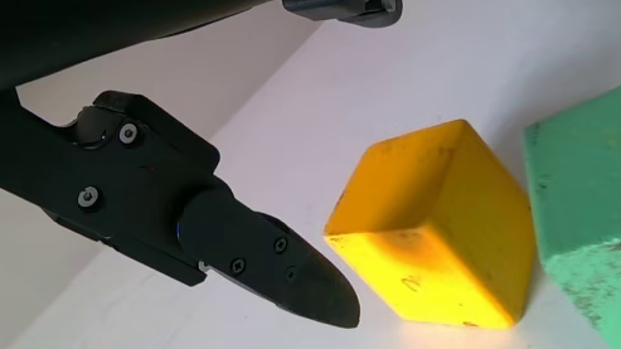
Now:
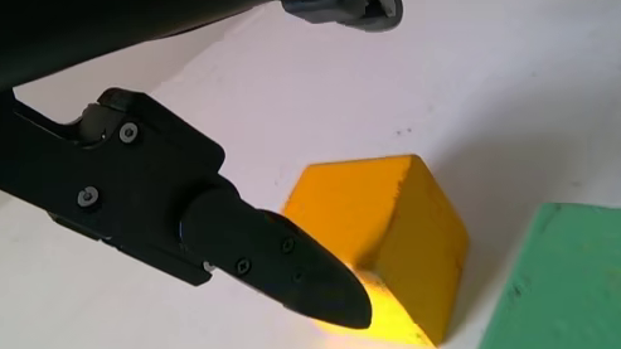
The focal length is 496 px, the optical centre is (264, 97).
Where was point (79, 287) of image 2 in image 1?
out of view
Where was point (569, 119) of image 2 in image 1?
[558, 77]
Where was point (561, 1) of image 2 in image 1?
out of view
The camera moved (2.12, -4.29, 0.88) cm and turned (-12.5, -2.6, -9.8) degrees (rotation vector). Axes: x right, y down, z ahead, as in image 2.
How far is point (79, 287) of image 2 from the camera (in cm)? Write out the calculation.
Match in image 1: out of view, so can't triangulate
Depth ≈ 34.2 cm
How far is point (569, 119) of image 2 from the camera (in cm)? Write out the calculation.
Match in image 1: (558, 77)
Lens distortion: small
Corrected for the turn = (558, 77) rotated by (12.5, 2.6, 9.8) degrees = (605, 20)
Parallax in y = 20 - 119 = -99 px
Pixels from centre = 20 - 97 = -77 px
Depth = (focal length · move down - pixels from centre · move ahead) / parallax = (496 · (-4.29) - (-77) · 0.88) / (-99) = (-2127.84 - (-67.76)) / (-99) = -2060.08 / (-99) = 20.8 cm
